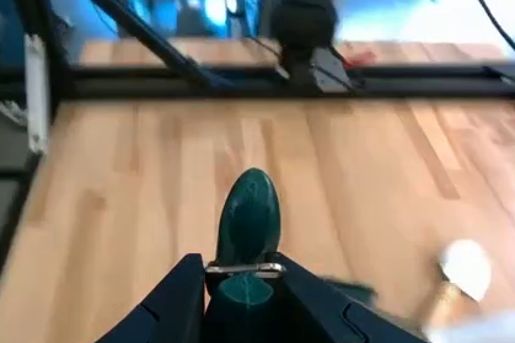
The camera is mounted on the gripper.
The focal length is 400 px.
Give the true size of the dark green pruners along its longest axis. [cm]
2.4 cm
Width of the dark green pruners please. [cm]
1.5 cm
